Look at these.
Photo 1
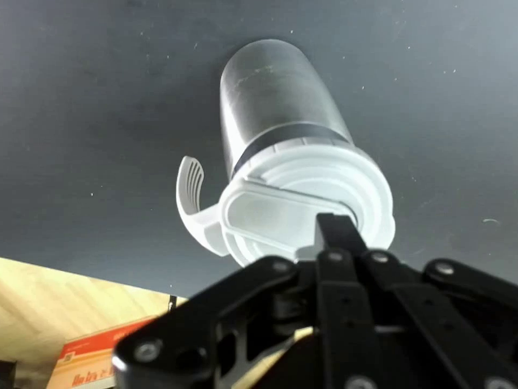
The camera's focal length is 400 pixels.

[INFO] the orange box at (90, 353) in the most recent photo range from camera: 153 centimeters
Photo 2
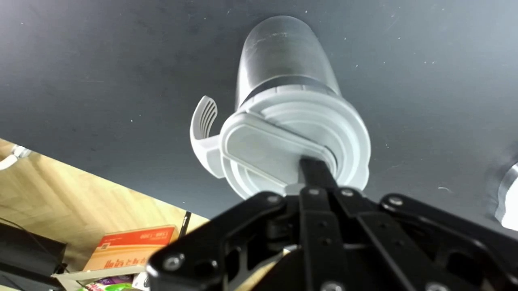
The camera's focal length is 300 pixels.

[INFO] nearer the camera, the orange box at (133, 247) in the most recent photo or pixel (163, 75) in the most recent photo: Pixel (163, 75) in the most recent photo
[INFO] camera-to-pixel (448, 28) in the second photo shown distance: 36 centimeters
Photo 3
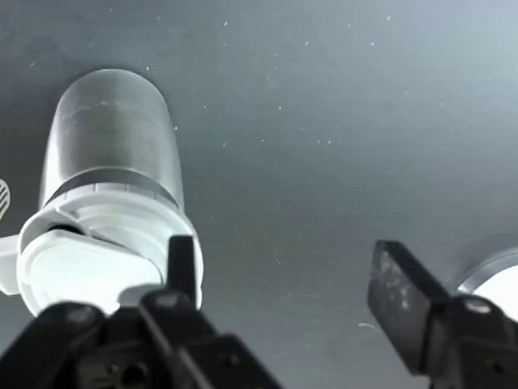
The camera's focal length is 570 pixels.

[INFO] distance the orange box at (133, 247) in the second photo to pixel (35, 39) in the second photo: 133 centimeters
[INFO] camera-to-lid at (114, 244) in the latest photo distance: 26 centimeters
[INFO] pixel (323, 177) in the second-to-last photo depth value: 14 centimeters
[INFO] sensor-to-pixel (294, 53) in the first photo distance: 35 centimeters
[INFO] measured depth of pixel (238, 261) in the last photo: 56 centimeters
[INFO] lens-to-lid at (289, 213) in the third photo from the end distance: 20 centimeters
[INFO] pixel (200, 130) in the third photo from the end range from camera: 42 centimeters
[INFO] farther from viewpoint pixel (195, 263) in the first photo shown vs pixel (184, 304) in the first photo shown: Pixel (195, 263) in the first photo shown
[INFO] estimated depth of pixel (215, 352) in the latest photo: 10 centimeters
